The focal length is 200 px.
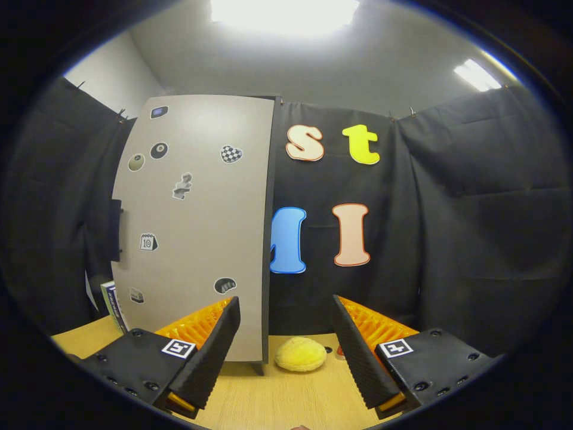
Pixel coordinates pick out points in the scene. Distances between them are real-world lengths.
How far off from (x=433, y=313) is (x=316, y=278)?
0.560 meters

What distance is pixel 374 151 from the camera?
0.816 metres

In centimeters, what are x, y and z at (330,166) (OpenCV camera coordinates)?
(19.2, -24.2, 81.5)

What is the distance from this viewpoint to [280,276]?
73.7cm

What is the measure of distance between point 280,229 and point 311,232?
123mm

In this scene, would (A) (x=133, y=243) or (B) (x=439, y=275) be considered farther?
(B) (x=439, y=275)

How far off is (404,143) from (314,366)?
1.141 m

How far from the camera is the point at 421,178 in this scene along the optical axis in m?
0.722

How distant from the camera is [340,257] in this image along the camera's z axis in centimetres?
74.1

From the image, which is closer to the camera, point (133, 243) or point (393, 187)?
point (133, 243)

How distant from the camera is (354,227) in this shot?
75.8 centimetres

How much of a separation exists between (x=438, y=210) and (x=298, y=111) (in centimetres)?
86.1

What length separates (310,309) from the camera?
706 millimetres

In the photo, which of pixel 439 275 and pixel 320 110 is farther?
pixel 320 110

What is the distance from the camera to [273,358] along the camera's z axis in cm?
46.9

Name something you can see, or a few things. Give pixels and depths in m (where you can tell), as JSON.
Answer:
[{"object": "yellow slipper", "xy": [300, 353], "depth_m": 0.425}, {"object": "light wood-grain table", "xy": [273, 401]}, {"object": "cabinet door", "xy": [196, 227]}]

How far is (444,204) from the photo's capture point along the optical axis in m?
0.629

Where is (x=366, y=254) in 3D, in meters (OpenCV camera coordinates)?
(0.326, 0.183, 0.734)
